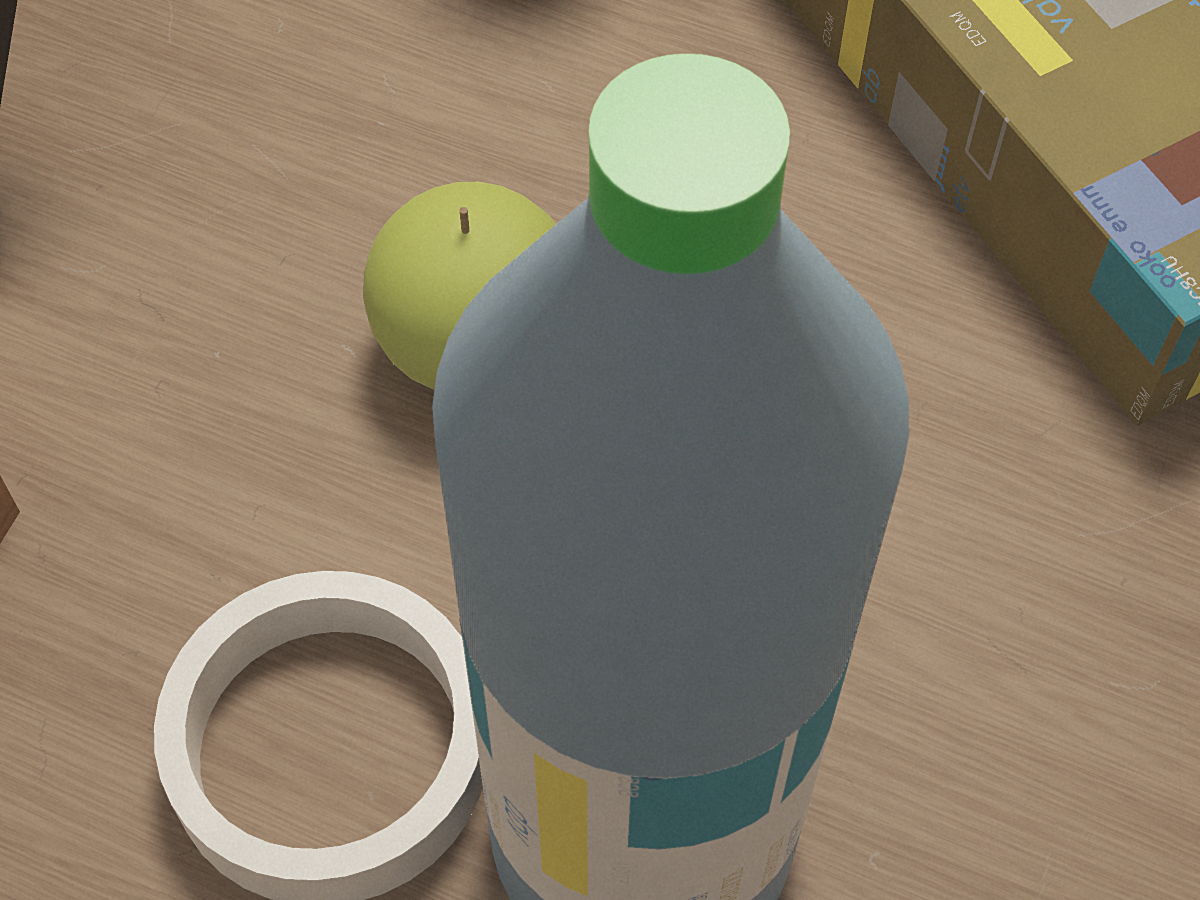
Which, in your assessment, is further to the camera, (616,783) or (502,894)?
(502,894)

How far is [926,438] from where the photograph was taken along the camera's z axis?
0.625m

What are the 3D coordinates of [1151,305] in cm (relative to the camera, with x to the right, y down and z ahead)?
(16.6, -4.4, 58.7)

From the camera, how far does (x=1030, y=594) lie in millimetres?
597

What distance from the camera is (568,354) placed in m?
0.318

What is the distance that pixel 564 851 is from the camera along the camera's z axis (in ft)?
1.516

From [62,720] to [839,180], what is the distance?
315mm

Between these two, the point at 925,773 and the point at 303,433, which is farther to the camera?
the point at 303,433

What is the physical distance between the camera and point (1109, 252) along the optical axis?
1.952 feet

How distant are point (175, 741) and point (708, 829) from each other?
18.1cm

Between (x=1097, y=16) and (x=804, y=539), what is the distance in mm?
362

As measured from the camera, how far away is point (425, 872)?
55.3cm

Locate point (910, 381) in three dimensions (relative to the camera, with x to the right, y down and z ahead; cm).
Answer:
(10.1, -2.2, 63.6)

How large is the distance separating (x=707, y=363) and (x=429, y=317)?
28.5 centimetres

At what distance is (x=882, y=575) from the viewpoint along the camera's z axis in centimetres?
60.0

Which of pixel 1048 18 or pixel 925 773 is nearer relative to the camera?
pixel 925 773

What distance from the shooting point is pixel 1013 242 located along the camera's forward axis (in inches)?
25.40

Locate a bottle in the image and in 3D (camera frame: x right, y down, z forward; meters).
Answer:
(664, 505), at (0.011, 0.009, 0.325)
